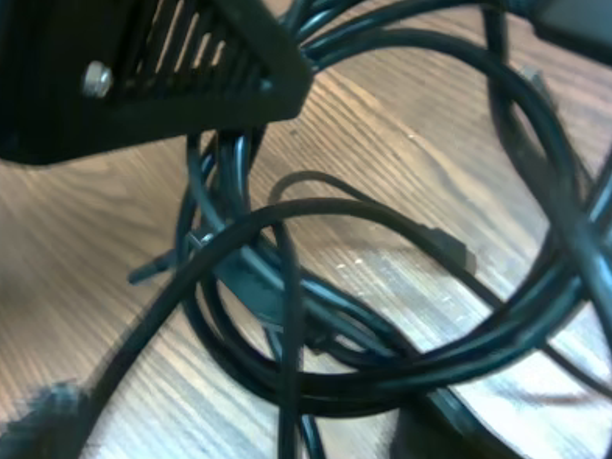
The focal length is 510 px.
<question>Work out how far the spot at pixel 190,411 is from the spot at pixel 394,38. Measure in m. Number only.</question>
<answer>0.243</answer>
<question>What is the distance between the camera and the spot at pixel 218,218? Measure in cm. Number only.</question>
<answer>13.5</answer>
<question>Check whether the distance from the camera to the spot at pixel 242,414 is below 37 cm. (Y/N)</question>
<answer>Y.</answer>
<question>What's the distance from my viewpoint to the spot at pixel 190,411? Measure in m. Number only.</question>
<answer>0.299</answer>
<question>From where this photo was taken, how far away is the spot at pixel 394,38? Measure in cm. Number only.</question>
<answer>14.6</answer>
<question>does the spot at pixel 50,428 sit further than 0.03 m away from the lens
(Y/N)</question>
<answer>Y.</answer>
